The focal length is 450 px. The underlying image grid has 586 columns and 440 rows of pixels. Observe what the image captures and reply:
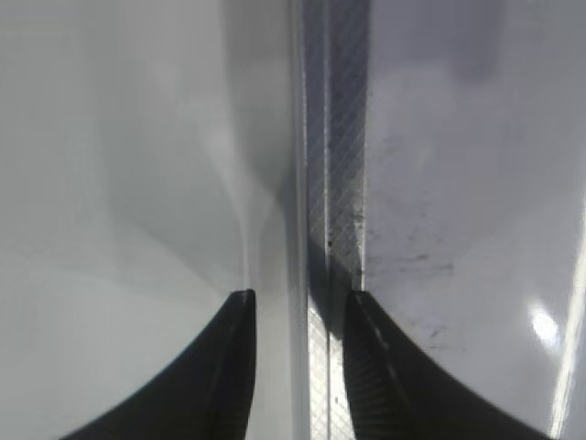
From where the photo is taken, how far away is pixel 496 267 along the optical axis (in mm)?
134

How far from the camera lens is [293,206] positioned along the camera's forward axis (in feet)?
0.39

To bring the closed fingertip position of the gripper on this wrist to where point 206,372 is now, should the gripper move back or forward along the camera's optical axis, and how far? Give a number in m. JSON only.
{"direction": "back", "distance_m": 0.042}

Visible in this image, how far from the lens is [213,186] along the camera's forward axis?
0.381 ft

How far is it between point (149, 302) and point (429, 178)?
8.3 cm

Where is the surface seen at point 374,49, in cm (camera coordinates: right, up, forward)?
(2.0, 3.7, 10.9)

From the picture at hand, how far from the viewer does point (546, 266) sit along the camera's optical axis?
0.14 meters

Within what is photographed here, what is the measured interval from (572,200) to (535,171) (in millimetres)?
16

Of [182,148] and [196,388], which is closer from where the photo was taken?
[196,388]

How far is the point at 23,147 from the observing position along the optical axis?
0.11 metres

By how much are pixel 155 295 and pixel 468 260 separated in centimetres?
8.9

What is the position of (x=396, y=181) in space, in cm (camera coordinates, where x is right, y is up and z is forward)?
(2.8, 0.6, 12.1)

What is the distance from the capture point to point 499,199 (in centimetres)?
12.6

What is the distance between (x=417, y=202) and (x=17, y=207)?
10.2 cm

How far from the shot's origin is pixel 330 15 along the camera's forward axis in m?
0.10

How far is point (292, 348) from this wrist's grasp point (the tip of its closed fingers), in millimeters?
18

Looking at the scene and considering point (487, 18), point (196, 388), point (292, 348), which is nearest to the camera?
point (196, 388)

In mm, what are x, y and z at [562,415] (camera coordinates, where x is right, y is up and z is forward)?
(93, -73, 157)

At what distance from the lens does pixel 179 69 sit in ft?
0.35

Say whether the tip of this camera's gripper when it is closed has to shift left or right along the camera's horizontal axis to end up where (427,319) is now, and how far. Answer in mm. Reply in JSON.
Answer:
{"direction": "right", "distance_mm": 38}

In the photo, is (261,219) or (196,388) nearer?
(196,388)

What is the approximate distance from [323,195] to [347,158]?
0.038 feet

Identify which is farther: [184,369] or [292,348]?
[292,348]

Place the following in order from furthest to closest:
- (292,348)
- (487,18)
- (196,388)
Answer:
(292,348) > (487,18) > (196,388)

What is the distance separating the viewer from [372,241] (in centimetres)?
12.5

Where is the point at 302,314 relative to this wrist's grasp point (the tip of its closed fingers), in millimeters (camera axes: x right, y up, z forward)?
(1, 0, 11)

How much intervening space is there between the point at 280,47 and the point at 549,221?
9.1cm
